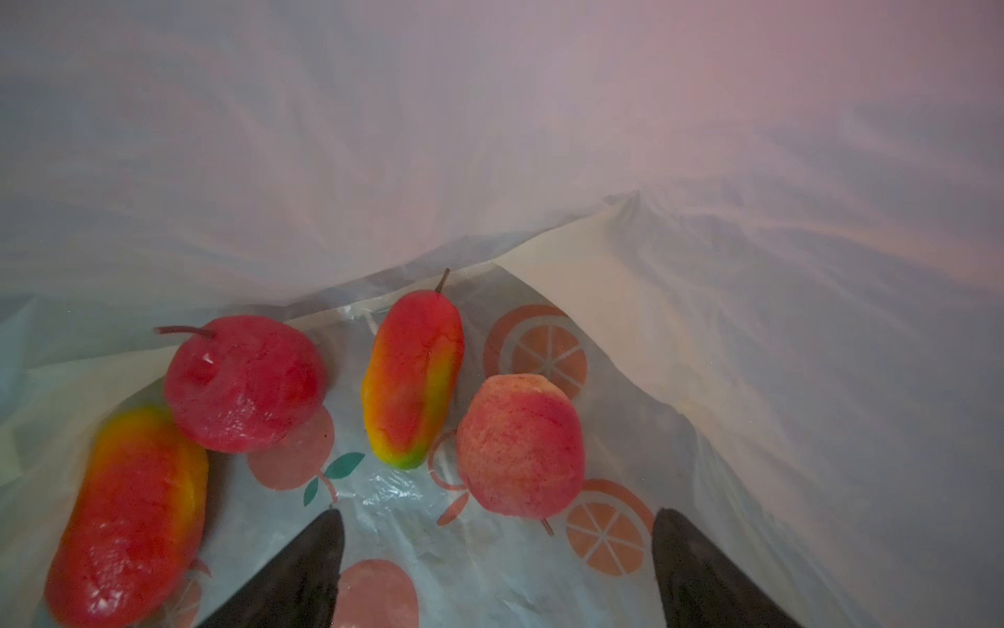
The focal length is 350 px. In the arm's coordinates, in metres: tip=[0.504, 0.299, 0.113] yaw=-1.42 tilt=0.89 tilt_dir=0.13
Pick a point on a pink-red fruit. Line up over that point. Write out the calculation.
Pink-red fruit: pixel (521, 446)
Where the gripper would land: (493, 512)
Gap right in the image ≈ 0.011 m
Gap up in the image ≈ 0.024 m
Image right, in the arm's axes = (cos(yaw), sin(yaw)) = (cos(-1.42), sin(-1.42)) = (0.150, -0.989)
Image up, in the arm's axes = (-sin(yaw), cos(yaw)) = (0.989, 0.150)
Move = gap right × image right + gap up × image up = 0.011 × (0.150, -0.989) + 0.024 × (0.989, 0.150) = (0.025, -0.007) m
Target = tip + move = (0.504, 0.299) + (0.025, -0.007) = (0.529, 0.292) m
Length of the move = √(0.025² + (-0.007)²) = 0.026 m
Lined up before the move (within 0.02 m)? 0.026 ≥ 0.02, so no
